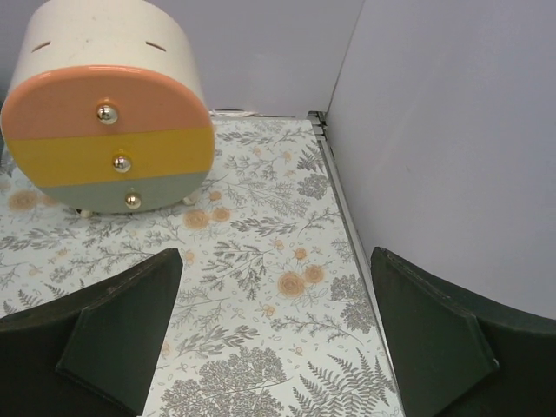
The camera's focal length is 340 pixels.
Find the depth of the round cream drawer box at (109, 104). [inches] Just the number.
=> 13.7
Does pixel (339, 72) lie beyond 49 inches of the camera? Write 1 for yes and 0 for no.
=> 0
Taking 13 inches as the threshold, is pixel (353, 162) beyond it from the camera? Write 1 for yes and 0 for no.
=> 1
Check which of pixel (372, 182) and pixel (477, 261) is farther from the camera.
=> pixel (372, 182)
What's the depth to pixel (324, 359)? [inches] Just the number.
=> 17.9
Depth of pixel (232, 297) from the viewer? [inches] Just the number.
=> 19.0
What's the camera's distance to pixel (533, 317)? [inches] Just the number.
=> 3.0
